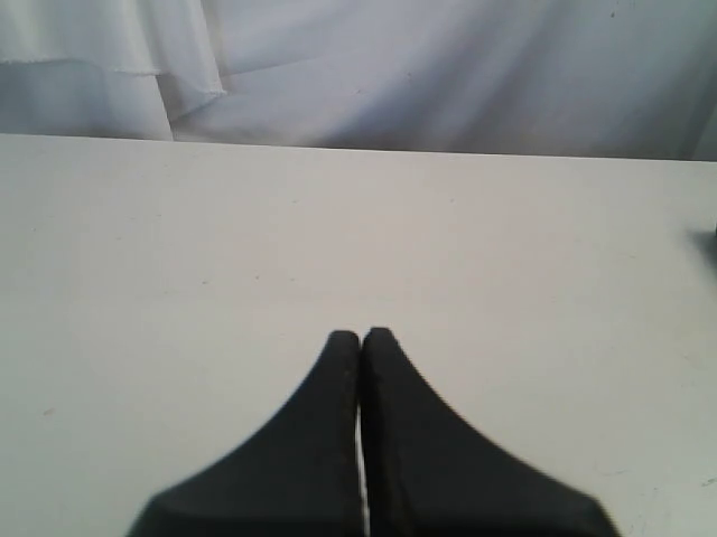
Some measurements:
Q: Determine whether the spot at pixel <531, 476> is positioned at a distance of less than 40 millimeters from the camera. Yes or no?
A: no
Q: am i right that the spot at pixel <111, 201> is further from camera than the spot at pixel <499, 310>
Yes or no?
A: yes
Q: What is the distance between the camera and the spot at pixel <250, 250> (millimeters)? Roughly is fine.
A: 490 millimeters
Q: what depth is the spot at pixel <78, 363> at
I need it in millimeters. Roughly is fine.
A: 375 millimeters
